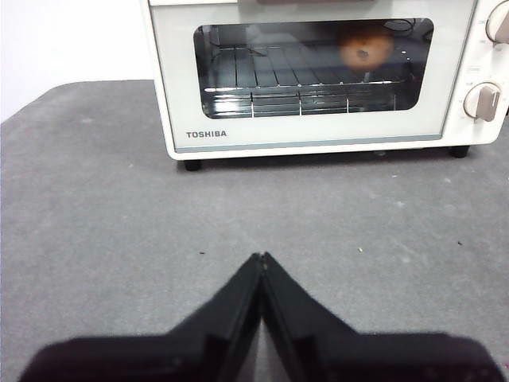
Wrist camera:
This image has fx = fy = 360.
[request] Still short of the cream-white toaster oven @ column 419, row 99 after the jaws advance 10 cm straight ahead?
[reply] Yes.
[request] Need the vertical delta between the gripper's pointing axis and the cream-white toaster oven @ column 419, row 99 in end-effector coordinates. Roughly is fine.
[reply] 3 cm up.
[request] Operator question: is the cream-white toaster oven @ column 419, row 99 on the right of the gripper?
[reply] Yes.
